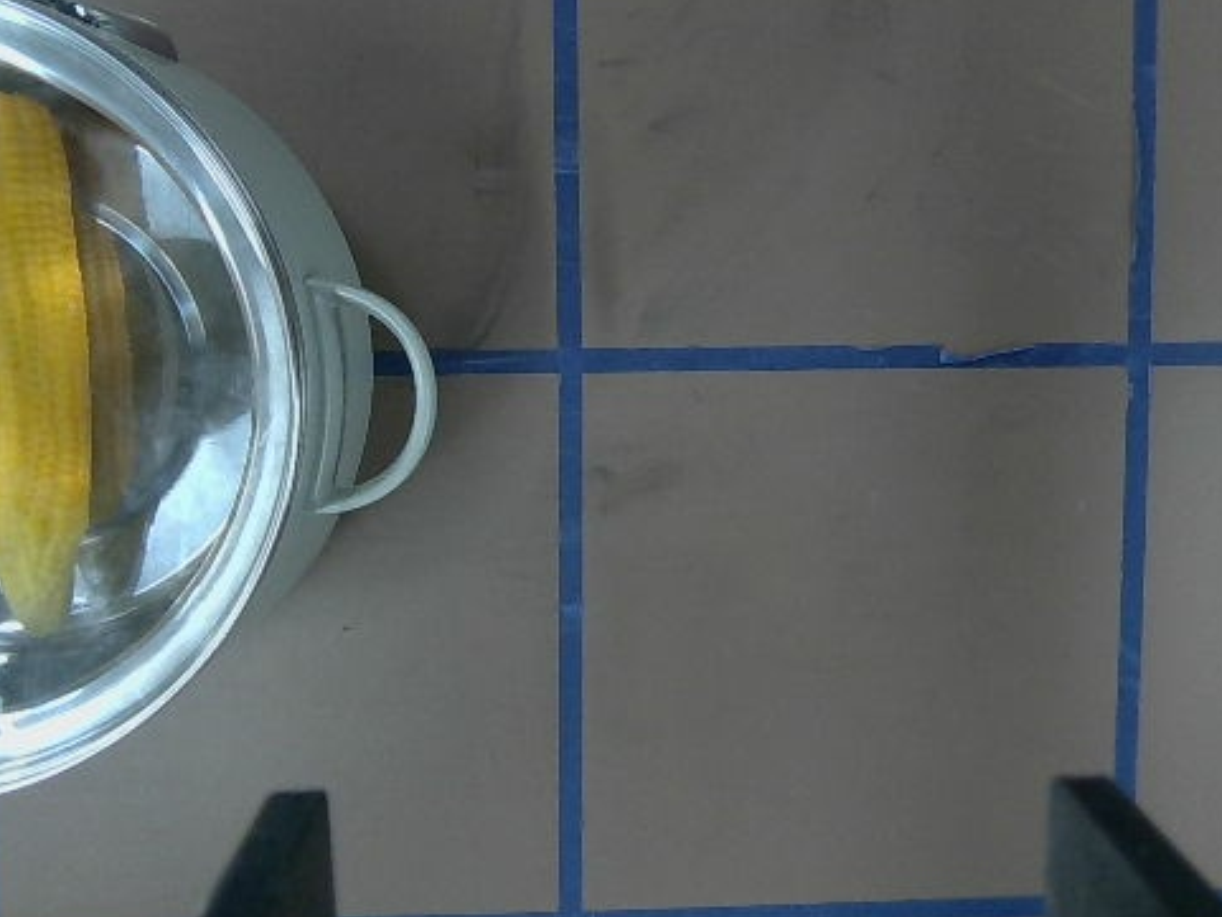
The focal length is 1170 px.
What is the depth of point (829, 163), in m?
0.48
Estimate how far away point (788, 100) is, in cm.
47.5
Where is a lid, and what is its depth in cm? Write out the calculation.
Pixel: (36, 410)
Endpoints: (35, 6), (35, 778)
Size in pixels = 778 - 6 = 772 px
Real size ≈ 22.8 cm
Depth = focal length × real size / size in pixels = 1170 × 22.8 / 772 = 34.6 cm
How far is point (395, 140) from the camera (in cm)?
47.0
